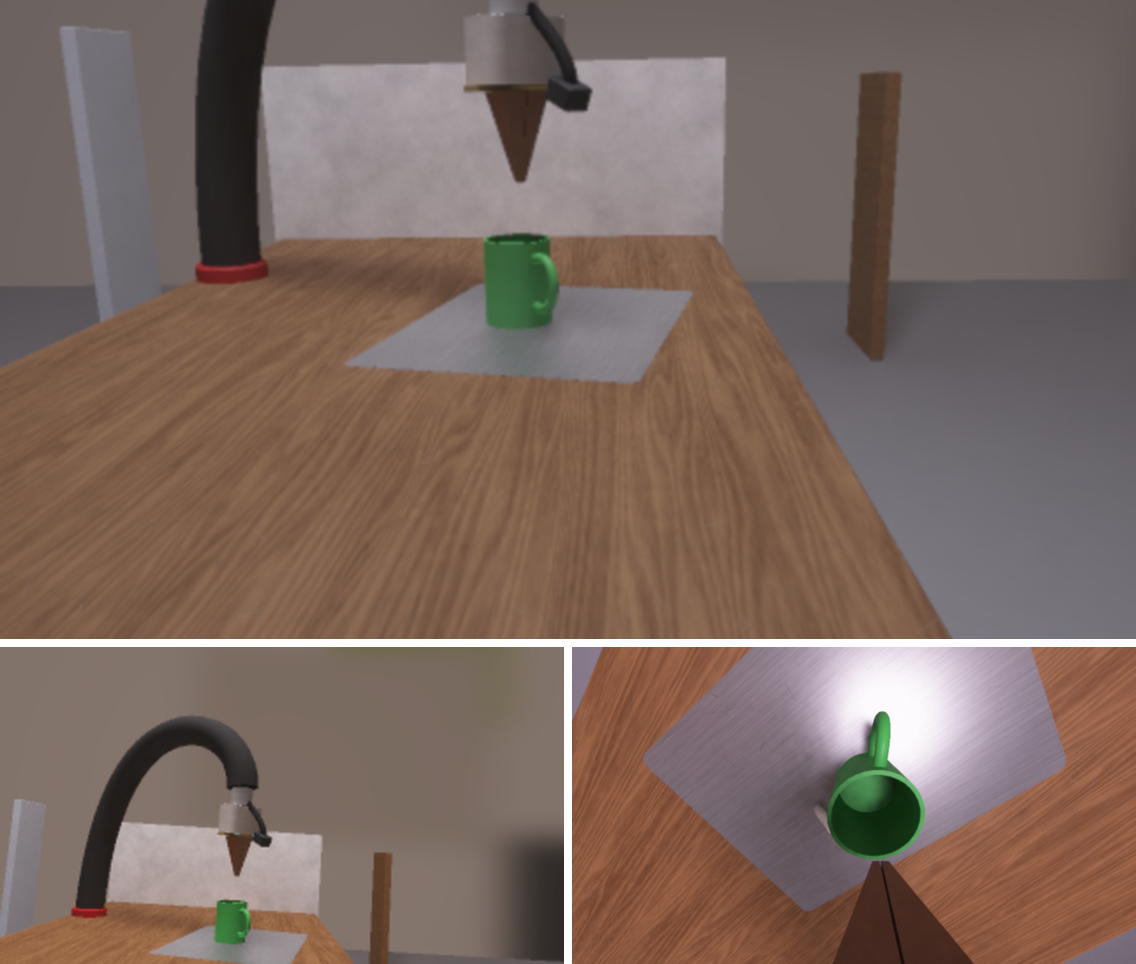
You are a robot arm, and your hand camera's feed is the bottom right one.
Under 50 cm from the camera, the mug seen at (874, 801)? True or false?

true

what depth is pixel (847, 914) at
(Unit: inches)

about 11.6 in

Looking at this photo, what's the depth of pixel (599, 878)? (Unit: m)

about 0.267 m

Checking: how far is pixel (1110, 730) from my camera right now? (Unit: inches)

about 8.0 in

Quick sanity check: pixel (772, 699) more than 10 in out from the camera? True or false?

false

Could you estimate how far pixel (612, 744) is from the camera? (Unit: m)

about 0.206 m

